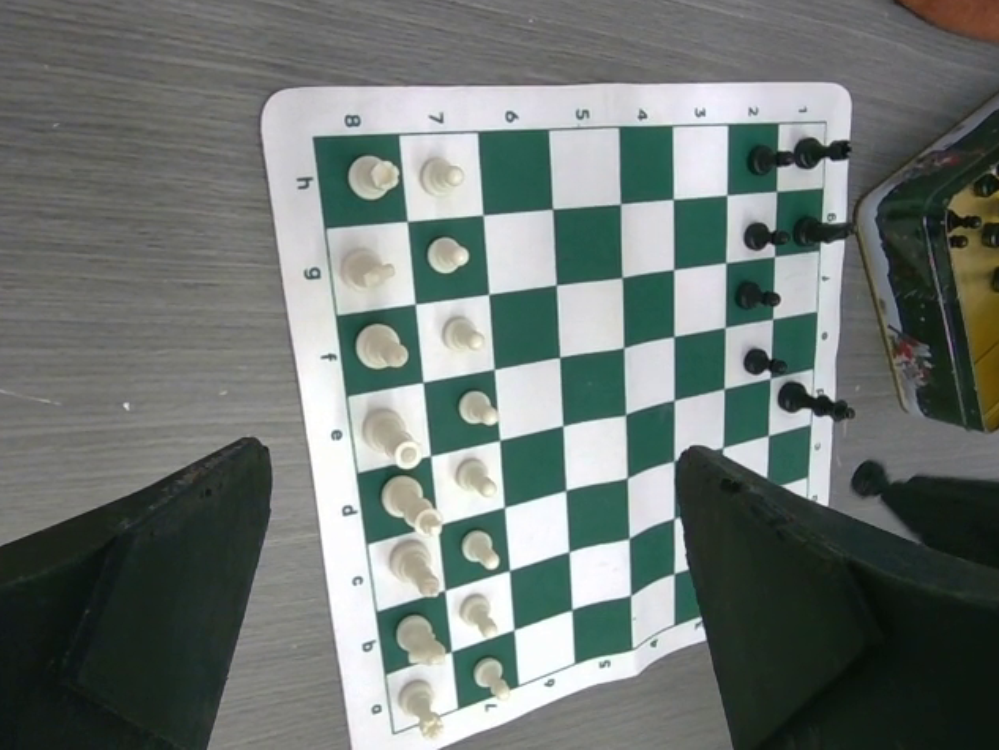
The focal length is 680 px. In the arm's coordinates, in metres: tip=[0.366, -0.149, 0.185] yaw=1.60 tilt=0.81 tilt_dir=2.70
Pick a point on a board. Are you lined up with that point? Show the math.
Board: pixel (609, 196)
Where the gripper would land, going straight down: (313, 359)
Error right in the image ≈ 0.149 m
Error up in the image ≈ 0.074 m
Image right, in the arm's axes = (cos(yaw), sin(yaw)) = (cos(1.60), sin(1.60)) = (-0.029, 1.000)
Image up, in the arm's axes = (-sin(yaw), cos(yaw)) = (-1.000, -0.029)
Move = error right × image right + error up × image up = 0.149 × (-0.029, 1.000) + 0.074 × (-1.000, -0.029) = (-0.078, 0.147) m
Goal = tip + move = (0.366, -0.149) + (-0.078, 0.147) = (0.288, -0.002) m
Length of the move = √((-0.078)² + 0.147²) = 0.166 m
Lined up (within 0.02 m)? 0.166 ≥ 0.02, so no
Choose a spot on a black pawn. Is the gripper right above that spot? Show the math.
Black pawn: pixel (759, 362)
Where the gripper would land, going straight down: (313, 359)
Error right in the image ≈ 0.259 m
Error up in the image ≈ -0.018 m
Image right, in the arm's axes = (cos(yaw), sin(yaw)) = (cos(1.60), sin(1.60)) = (-0.029, 1.000)
Image up, in the arm's axes = (-sin(yaw), cos(yaw)) = (-1.000, -0.029)
Move = error right × image right + error up × image up = 0.259 × (-0.029, 1.000) + (-0.018) × (-1.000, -0.029) = (0.010, 0.260) m
Goal = tip + move = (0.366, -0.149) + (0.010, 0.260) = (0.376, 0.111) m
Length of the move = √(0.010² + 0.260²) = 0.260 m
Lined up (within 0.02 m)? 0.260 ≥ 0.02, so no
